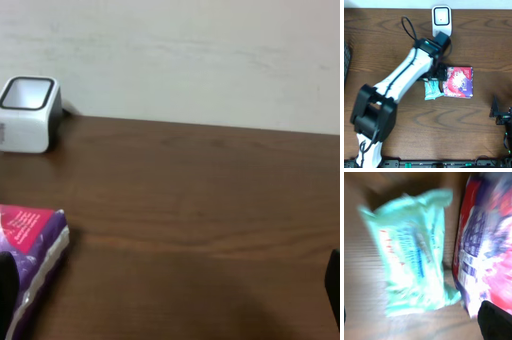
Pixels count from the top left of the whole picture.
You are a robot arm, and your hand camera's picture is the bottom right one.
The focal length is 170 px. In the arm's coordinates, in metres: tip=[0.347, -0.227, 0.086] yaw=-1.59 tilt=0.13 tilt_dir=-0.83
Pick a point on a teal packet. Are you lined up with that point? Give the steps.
Teal packet: pixel (412, 256)
Where the gripper would land: (403, 265)
Error right in the image ≈ 0.008 m
Error up in the image ≈ 0.009 m
Image right, in the arm's axes = (cos(yaw), sin(yaw)) = (cos(-1.59), sin(-1.59)) = (-0.019, -1.000)
Image up, in the arm's axes = (-sin(yaw), cos(yaw)) = (1.000, -0.019)
Move = error right * image right + error up * image up = 0.008 * (-0.019, -1.000) + 0.009 * (1.000, -0.019) = (0.009, -0.008) m
Goal = tip + move = (0.347, -0.227) + (0.009, -0.008) = (0.356, -0.235) m
Length of the move = sqrt(0.009^2 + (-0.008)^2) = 0.012 m
Lined up (within 0.02 m)? 0.012 < 0.02, so yes
